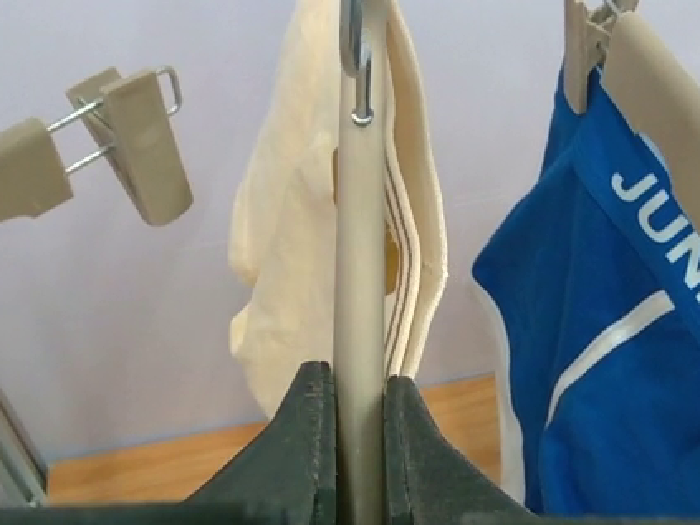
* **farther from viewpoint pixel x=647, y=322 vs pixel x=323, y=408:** pixel x=647, y=322
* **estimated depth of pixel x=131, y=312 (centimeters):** 59.2
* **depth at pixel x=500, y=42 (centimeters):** 50.7
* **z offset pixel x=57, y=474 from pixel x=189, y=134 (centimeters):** 17.5
